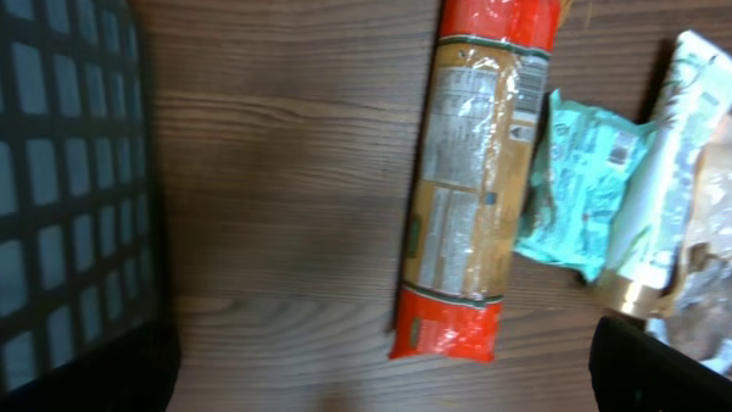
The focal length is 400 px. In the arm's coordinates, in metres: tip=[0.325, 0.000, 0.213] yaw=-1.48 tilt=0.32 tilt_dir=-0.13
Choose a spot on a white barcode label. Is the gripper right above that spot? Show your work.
White barcode label: at (532, 65)
Where the gripper would land: (357, 201)
Error right in the image ≈ 0.121 m
Error up in the image ≈ 0.099 m
Image right, in the arm's axes = (cos(yaw), sin(yaw)) = (cos(-1.48), sin(-1.48)) = (0.091, -0.996)
Image up, in the arm's axes = (-sin(yaw), cos(yaw)) = (0.996, 0.091)
Move = error right · image right + error up · image up = 0.121 · (0.091, -0.996) + 0.099 · (0.996, 0.091) = (0.110, -0.112) m
Target = tip + move = (0.325, 0.000) + (0.110, -0.112) = (0.435, -0.112) m
Length of the move = √(0.110² + (-0.112)²) = 0.157 m
Lined up (within 0.02 m)? 0.157 ≥ 0.02, so no
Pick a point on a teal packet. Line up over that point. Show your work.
Teal packet: at (594, 144)
Where the gripper would land: (357, 201)
Error right in the image ≈ 0.174 m
Error up in the image ≈ 0.046 m
Image right, in the arm's axes = (cos(yaw), sin(yaw)) = (cos(-1.48), sin(-1.48)) = (0.091, -0.996)
Image up, in the arm's axes = (-sin(yaw), cos(yaw)) = (0.996, 0.091)
Move = error right · image right + error up · image up = 0.174 · (0.091, -0.996) + 0.046 · (0.996, 0.091) = (0.062, -0.169) m
Target = tip + move = (0.325, 0.000) + (0.062, -0.169) = (0.387, -0.169) m
Length of the move = √(0.062² + (-0.169)²) = 0.180 m
Lined up before the move (within 0.02 m)? 0.180 ≥ 0.02, so no
